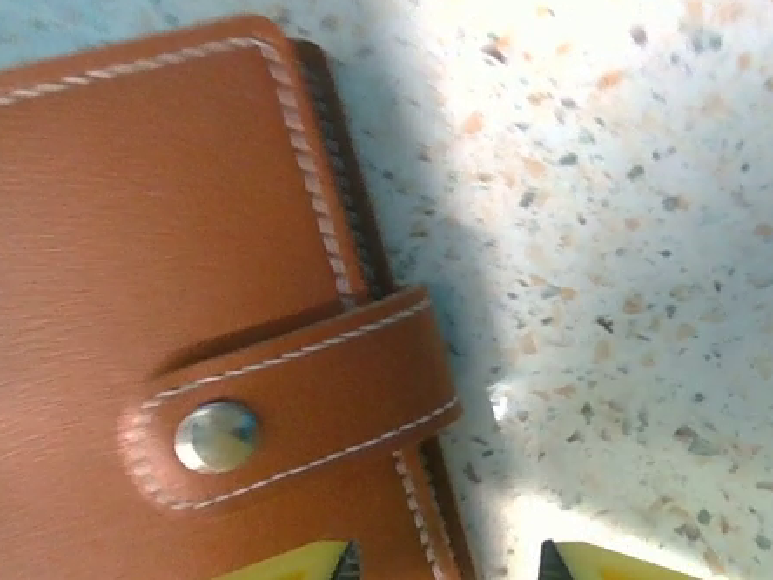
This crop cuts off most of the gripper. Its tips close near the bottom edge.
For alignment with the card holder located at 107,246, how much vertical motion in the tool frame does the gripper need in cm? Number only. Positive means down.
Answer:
-4.2
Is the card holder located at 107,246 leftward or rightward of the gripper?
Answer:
left
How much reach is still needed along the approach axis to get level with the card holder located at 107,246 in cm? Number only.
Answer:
1.6
